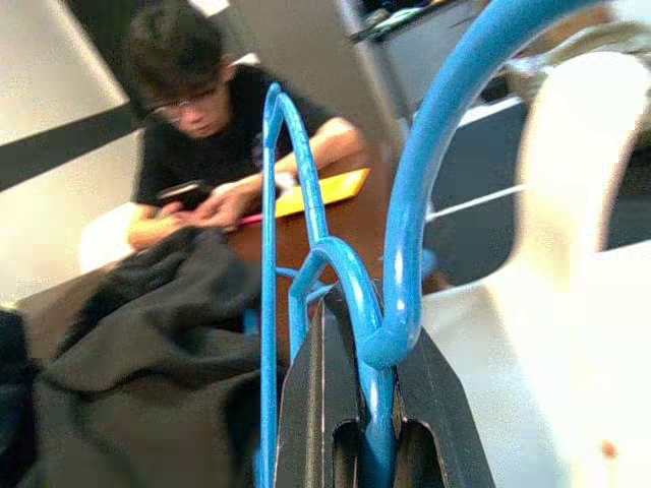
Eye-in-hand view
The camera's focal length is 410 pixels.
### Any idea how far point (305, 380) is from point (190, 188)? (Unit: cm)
67.9 cm or so.

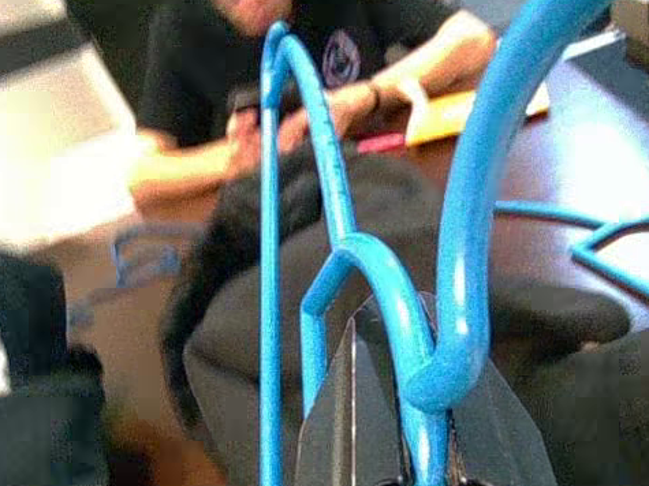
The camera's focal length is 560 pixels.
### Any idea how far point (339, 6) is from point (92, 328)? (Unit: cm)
59.2 cm or so.

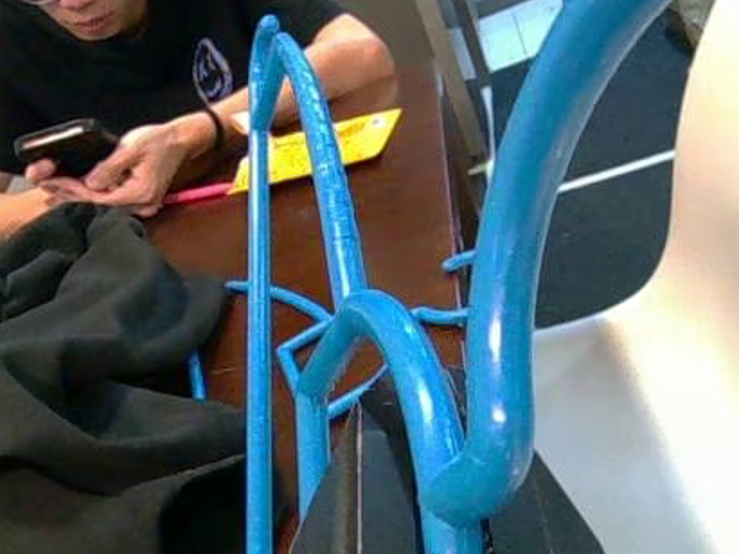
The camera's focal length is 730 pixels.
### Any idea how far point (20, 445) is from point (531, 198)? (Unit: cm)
25.6 cm or so.

